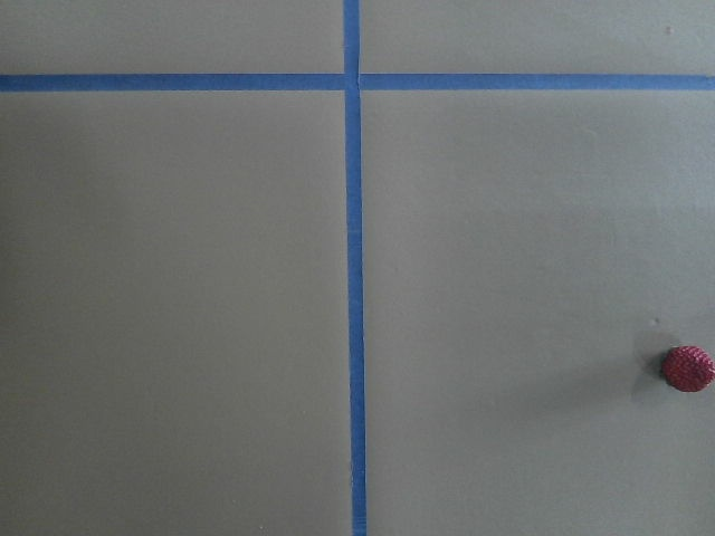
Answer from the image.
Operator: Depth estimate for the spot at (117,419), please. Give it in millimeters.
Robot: 333 millimeters
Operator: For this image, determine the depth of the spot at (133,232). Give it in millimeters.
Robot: 321 millimeters
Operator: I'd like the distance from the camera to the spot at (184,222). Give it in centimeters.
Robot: 32.3 centimeters
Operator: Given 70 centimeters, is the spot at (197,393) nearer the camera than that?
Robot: Yep
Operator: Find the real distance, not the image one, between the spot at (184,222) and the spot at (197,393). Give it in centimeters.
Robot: 11.0 centimeters
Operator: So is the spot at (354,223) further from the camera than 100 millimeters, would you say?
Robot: Yep
